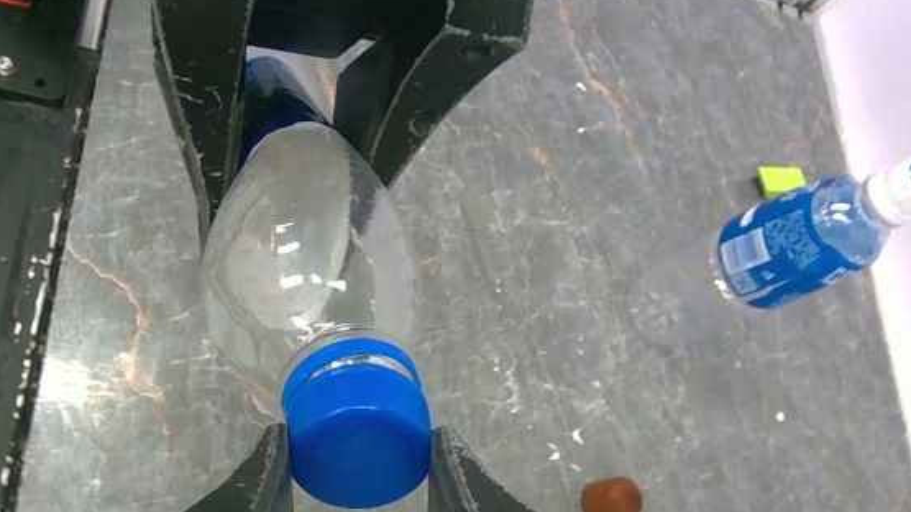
(1) Moving your eyes downward from the top of the picture, which do you hit first: the bottle at 808,238 or the blue cap at 353,406?
Solution: the bottle
(2) In a pixel editor, which arrow, left or right, would you hold to drag a marker placed on the bottle at 808,238 over to the blue cap at 353,406?
Solution: left
(3) Suppose the bottle at 808,238 exactly fills one box and the blue cap at 353,406 exactly fills another. Which box holds the bottle at 808,238, the smaller box or the bigger box?
Solution: the bigger box
(4) If the image were spun half a turn in its own plane, would the blue cap at 353,406 lie to the right or left of the bottle at 808,238?
Solution: right
(5) Which of the blue cap at 353,406 or the bottle at 808,238 would throw a shadow covering more area if both stood equally far from a single light?
Solution: the bottle
